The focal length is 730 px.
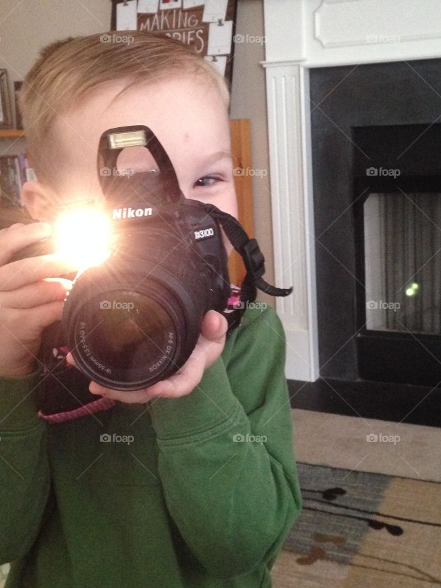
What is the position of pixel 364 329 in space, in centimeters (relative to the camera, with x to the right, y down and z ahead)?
(45, 11, 226)

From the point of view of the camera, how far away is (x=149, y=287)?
1.50 feet

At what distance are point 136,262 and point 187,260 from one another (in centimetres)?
4

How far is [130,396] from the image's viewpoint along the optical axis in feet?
1.55

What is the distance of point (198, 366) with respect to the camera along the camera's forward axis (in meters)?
0.50

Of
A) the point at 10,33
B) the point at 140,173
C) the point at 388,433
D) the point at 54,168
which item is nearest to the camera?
the point at 140,173

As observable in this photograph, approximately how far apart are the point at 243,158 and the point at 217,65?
0.29 m

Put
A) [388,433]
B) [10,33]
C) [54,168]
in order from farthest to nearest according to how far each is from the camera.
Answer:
[10,33]
[388,433]
[54,168]

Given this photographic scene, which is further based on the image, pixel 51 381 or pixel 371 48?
pixel 371 48

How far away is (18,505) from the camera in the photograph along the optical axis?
1.89ft

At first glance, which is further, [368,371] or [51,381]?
[368,371]

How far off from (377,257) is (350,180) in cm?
30

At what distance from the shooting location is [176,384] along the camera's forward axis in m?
0.49

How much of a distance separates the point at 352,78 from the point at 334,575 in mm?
1337

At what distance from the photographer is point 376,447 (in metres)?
1.89

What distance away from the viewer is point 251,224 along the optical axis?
2300mm

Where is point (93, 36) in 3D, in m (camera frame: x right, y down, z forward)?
(-0.12, -0.24, 0.67)

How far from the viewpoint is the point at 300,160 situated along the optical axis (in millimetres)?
2159

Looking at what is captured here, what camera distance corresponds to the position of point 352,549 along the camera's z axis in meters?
1.45

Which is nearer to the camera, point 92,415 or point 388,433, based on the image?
point 92,415

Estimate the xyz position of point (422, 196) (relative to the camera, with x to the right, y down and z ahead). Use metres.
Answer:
(0.62, -0.30, 2.20)

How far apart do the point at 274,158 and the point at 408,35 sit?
516 mm

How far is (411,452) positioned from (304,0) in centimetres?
128
